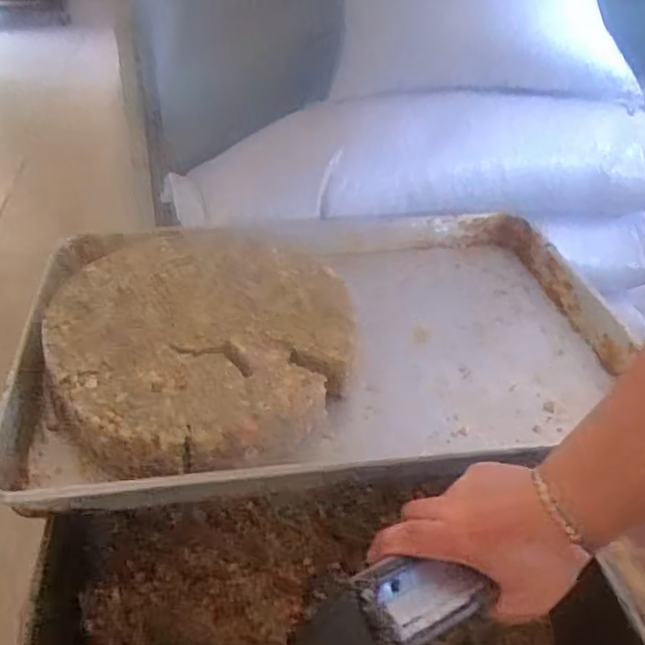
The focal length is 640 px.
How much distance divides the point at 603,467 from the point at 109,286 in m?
0.504

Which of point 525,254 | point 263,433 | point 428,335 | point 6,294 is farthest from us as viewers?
point 6,294

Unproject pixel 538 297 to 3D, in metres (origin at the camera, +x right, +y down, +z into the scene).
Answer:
(0.263, -0.031, 0.781)

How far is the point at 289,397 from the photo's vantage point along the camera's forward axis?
56.5 cm

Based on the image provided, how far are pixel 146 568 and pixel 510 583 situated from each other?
329 millimetres

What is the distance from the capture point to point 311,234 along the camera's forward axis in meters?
0.830

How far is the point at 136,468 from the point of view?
20.53 inches

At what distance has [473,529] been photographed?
44.7cm

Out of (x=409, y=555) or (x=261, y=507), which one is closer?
(x=409, y=555)

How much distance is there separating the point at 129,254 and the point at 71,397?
0.723ft

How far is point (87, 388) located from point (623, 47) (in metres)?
1.120

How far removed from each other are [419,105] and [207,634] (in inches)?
27.84

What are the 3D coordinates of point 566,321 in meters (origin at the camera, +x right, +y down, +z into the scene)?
(0.281, -0.001, 0.738)

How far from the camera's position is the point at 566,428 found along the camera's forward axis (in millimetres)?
606

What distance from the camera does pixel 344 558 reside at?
1.979 feet

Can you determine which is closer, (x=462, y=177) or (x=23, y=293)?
(x=462, y=177)

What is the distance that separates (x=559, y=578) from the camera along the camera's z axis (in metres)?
0.436

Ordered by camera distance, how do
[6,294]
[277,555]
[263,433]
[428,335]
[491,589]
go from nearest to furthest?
[491,589], [263,433], [277,555], [428,335], [6,294]

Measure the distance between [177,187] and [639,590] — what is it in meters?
0.832

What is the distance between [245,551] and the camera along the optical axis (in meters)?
0.597

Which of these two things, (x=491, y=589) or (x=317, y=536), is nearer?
(x=491, y=589)

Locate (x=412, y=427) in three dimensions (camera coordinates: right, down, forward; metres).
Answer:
(0.086, 0.100, 0.611)

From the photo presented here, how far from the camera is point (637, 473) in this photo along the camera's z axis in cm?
37.6
